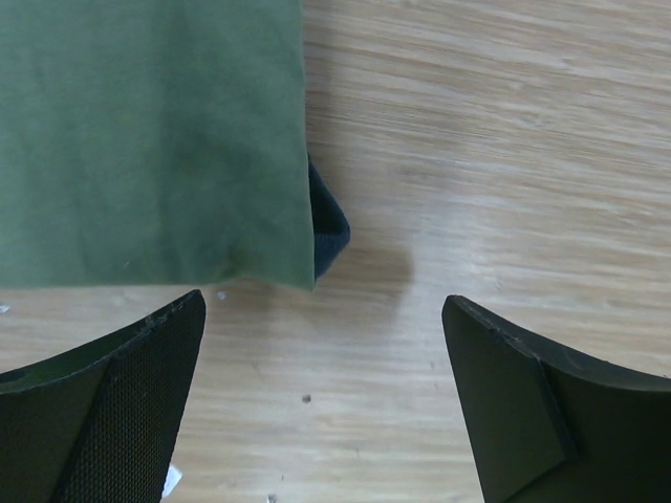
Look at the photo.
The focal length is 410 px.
The point at (410, 33) vs the point at (523, 444): how much deeper into the scene is the first? Round it. Write numbers in words. Answer: two inches
Say whether the point at (222, 356) is located less than 5 inches from the camera that shot this. Answer: no
Distance from camera: which is greater, the point at (545, 182) or the point at (173, 78)? Answer: the point at (545, 182)
Which one's further back, the point at (503, 82) or the point at (78, 77)? Answer: the point at (503, 82)
need distance the point at (503, 82) to the point at (222, 356)
Round it. Write numbers in words. Answer: six inches
